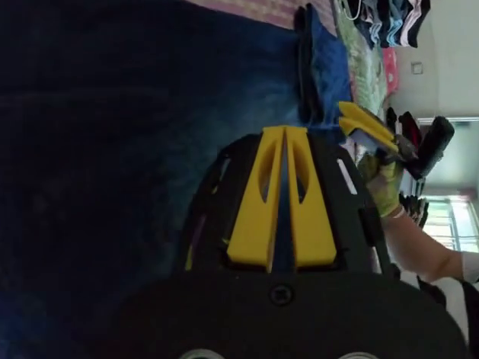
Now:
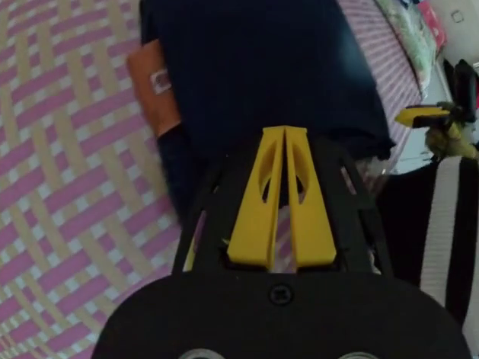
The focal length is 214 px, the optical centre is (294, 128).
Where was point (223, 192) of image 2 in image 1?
on the gripper
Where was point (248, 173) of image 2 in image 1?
on the gripper
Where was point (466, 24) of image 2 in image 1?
[423, 78]
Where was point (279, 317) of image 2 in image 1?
on the gripper
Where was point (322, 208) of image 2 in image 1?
on the gripper
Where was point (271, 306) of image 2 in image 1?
on the gripper
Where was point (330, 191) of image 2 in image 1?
on the gripper
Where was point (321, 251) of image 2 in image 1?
on the gripper
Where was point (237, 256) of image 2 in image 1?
on the gripper
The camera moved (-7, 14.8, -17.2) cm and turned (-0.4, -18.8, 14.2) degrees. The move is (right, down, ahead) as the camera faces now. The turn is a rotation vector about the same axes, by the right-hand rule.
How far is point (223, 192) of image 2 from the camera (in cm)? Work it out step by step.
Match in image 1: it moves with the camera, so can't triangulate
Depth by eye: about 8.0 cm
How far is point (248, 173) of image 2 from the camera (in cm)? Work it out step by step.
Match in image 1: it moves with the camera, so can't triangulate
Depth by eye: about 9.0 cm
